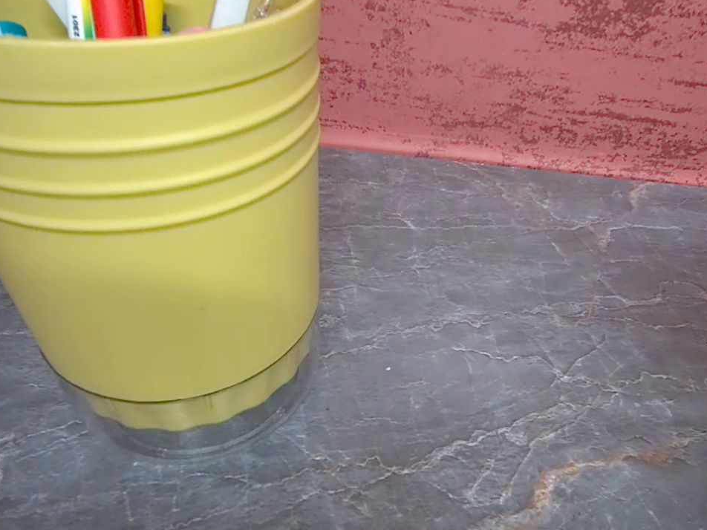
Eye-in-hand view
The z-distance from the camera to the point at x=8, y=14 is 19 centimeters.
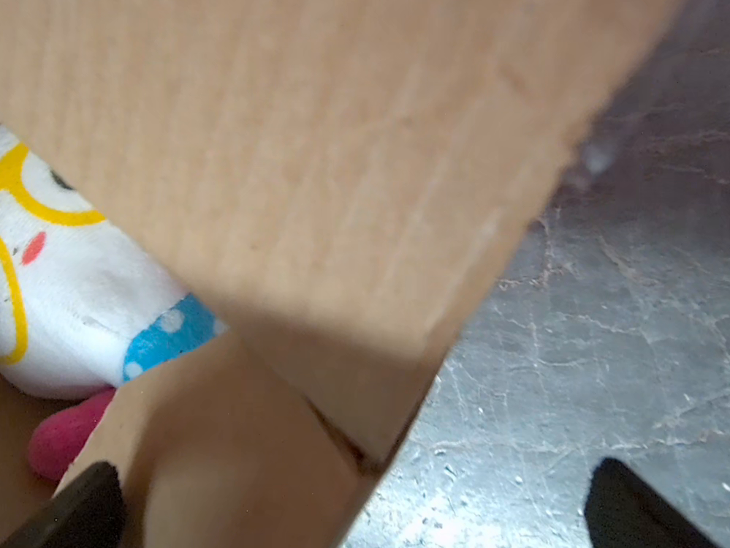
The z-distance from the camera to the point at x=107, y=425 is 11 centimeters.
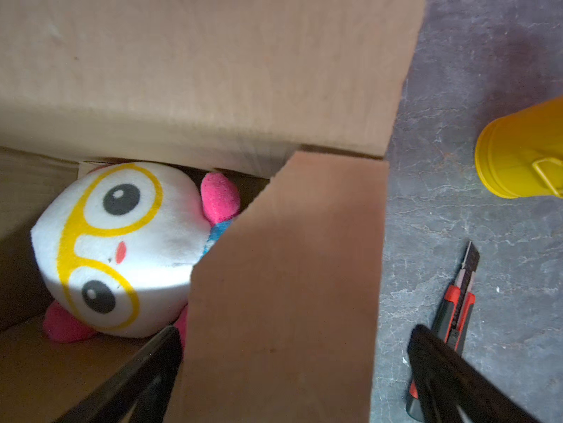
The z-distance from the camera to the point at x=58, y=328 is 17 centimeters.
